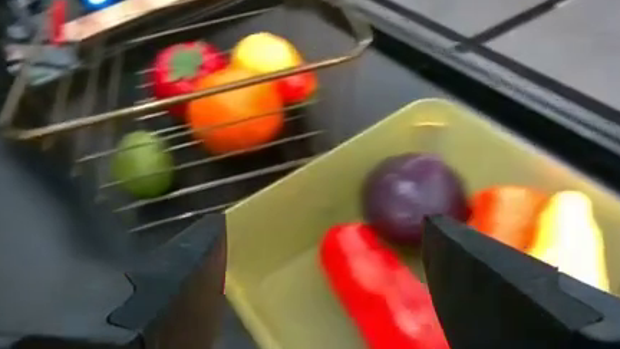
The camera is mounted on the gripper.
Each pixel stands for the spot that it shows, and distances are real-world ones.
Query: How distant is pixel x=448, y=213 from pixel x=358, y=329?
Result: approximately 3 inches
Query: Is pixel x=83, y=183 less than 8 inches from the camera? True or false?
Result: false
Query: Report the depth value at pixel x=448, y=213.
Result: approximately 11 inches
Query: At what distance from the camera does pixel x=210, y=157 appear?
Result: approximately 16 inches
Query: Estimate depth: pixel x=141, y=230.
Result: approximately 14 inches
